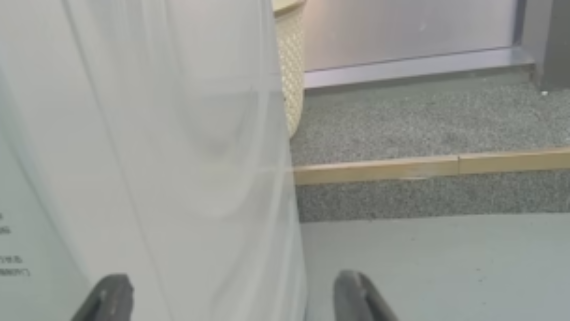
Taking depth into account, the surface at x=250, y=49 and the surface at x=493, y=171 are 58.0 cm apart.
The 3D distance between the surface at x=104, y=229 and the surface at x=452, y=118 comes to 90.9 cm.
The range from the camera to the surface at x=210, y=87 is 36.2 cm.
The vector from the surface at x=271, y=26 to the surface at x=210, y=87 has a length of 23.8 cm.
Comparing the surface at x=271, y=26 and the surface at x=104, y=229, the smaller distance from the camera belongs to the surface at x=104, y=229.
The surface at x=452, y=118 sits 102.7 cm from the camera.
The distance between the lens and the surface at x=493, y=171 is 90.2 cm.
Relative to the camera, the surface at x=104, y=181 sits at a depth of 21.6 cm.
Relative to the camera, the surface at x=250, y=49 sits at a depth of 47.8 cm.
